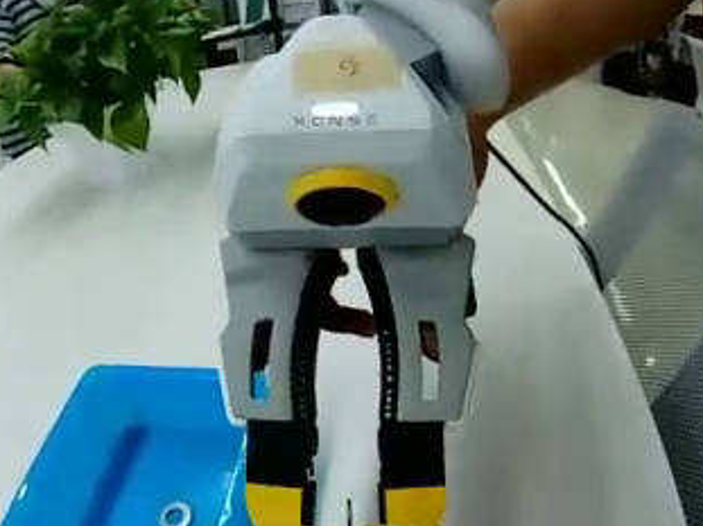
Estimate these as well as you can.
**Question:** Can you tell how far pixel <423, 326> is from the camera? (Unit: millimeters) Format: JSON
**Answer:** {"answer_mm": 160}

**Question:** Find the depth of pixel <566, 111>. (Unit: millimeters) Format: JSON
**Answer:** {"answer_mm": 3583}

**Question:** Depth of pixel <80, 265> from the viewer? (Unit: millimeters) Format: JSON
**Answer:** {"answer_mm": 476}

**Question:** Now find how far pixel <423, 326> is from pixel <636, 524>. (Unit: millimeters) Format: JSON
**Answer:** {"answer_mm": 171}

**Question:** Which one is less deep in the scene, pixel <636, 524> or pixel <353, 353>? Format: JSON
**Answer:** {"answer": "pixel <636, 524>"}

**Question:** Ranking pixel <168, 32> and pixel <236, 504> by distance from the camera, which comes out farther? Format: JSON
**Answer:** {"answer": "pixel <168, 32>"}

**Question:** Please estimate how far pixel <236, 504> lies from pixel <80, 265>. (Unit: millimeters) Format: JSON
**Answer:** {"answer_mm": 402}

